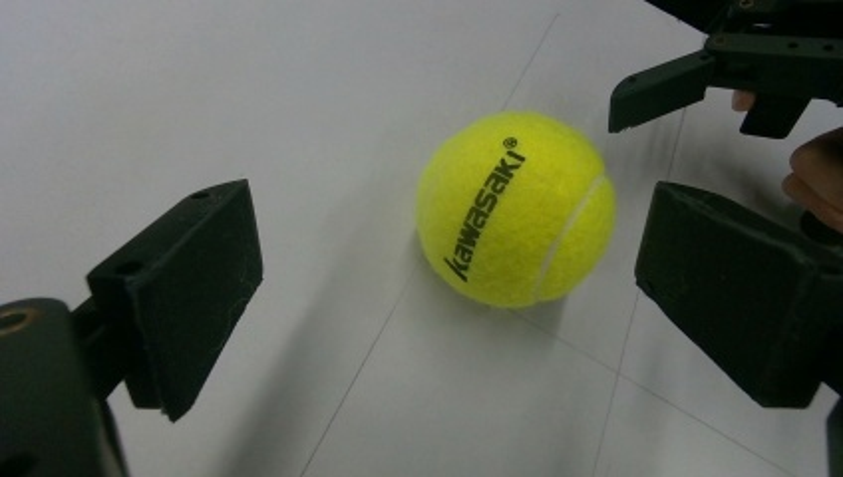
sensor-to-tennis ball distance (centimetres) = 12.2
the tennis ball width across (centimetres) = 6.2
